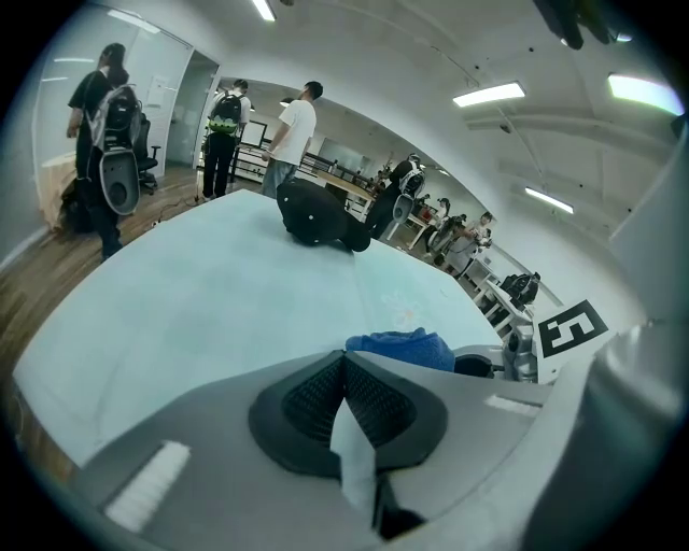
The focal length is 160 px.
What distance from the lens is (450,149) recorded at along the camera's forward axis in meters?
2.745

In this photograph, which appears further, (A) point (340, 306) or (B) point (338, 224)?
(B) point (338, 224)

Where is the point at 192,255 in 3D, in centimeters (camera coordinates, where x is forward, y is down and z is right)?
(21.8, -2.7, -25.8)

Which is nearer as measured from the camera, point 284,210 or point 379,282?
point 284,210

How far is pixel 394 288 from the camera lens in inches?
16.84

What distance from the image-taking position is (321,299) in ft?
0.924

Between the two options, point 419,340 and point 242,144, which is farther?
point 242,144

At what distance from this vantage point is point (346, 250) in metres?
0.481

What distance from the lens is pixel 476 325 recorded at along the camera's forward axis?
0.508 m

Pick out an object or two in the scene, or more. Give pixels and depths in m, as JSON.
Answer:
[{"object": "cloth", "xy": [405, 348], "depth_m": 0.143}]

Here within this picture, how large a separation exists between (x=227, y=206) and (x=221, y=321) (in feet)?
1.232

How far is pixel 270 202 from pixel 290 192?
276 millimetres

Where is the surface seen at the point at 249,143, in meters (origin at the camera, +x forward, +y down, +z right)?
(2.099, -2.170, -1.586)

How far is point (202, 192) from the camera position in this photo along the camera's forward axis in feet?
5.371

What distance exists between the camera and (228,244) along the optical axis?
0.280 meters

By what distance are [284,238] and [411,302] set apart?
0.370 meters

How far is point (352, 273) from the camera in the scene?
0.393 m

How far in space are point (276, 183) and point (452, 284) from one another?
5.695 ft
